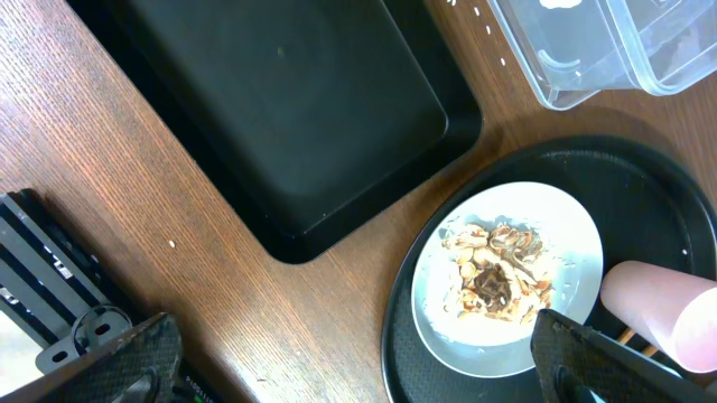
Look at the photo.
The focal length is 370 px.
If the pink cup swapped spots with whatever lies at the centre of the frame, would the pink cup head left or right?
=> Left.
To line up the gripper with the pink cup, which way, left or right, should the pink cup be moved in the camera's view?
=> Left.
